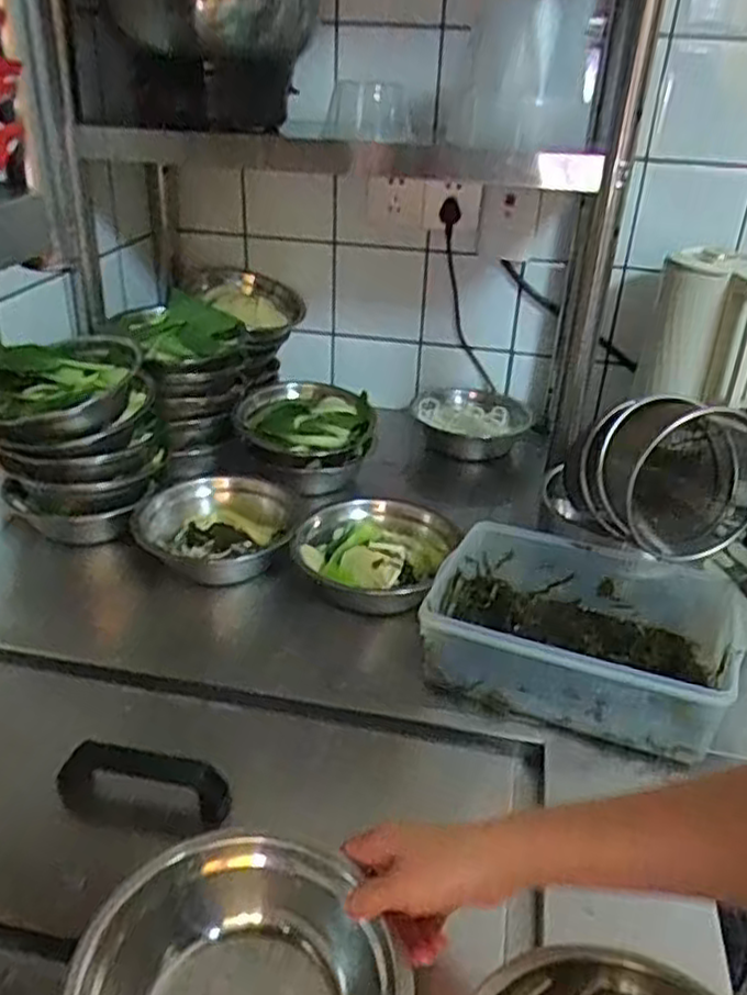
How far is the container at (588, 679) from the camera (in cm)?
76.1
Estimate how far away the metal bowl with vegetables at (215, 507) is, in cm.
90.5
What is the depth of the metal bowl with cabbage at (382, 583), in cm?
87.9
